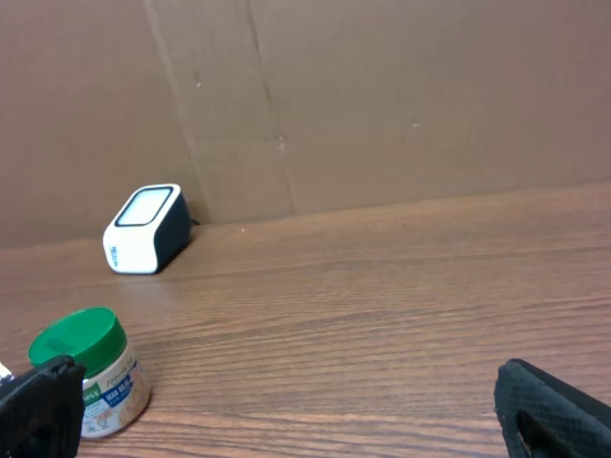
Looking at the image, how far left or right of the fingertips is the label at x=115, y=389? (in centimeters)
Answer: Left: 14.4cm
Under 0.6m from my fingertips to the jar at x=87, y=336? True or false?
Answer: True
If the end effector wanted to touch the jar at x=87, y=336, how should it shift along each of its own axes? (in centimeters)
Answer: Left: 16.3cm; down: 13.5cm; forward: 17.7cm
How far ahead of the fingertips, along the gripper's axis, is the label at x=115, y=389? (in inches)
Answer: Around 6.4in
